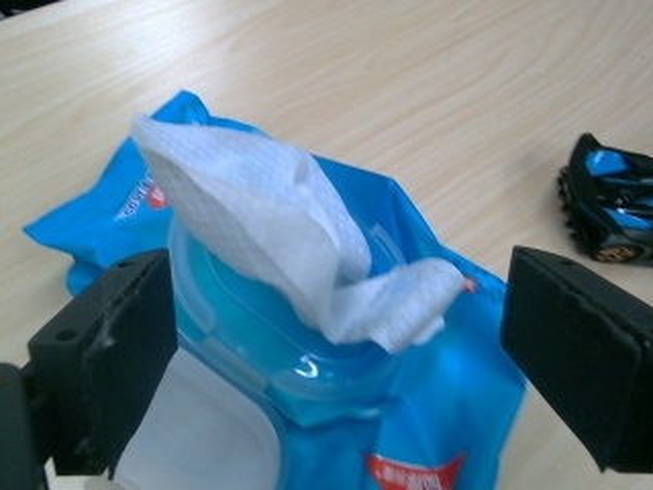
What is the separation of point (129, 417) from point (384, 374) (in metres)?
0.105

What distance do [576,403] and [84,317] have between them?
0.273 feet

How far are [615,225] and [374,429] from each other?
0.171 meters

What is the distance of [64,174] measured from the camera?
0.240 meters

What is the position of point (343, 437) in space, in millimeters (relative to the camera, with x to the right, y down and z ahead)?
(6, 68, 156)

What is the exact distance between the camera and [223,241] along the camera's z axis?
13.0cm

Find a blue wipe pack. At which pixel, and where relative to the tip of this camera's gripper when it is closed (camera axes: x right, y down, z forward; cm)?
(433, 407), offset (3.6, 5.0, 4.6)

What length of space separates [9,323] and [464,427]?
20.3 centimetres

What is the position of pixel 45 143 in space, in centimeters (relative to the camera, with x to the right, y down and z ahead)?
(-16.5, -5.9, 24.8)

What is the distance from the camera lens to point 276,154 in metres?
0.162

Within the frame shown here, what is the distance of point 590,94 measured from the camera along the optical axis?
335mm

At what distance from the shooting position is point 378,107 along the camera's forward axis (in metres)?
0.299

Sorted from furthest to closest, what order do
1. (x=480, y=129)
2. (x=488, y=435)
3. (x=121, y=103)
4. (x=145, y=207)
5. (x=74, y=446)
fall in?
(x=480, y=129) > (x=121, y=103) > (x=145, y=207) > (x=488, y=435) > (x=74, y=446)

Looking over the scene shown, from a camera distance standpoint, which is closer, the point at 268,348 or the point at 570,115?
the point at 268,348

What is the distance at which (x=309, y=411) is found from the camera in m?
0.154

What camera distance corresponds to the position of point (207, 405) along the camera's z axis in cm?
15.4

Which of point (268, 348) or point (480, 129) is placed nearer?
point (268, 348)

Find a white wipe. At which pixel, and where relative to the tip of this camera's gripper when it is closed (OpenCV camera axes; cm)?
(272, 219), offset (-1.7, -1.5, 1.3)

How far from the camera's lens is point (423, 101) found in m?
0.308
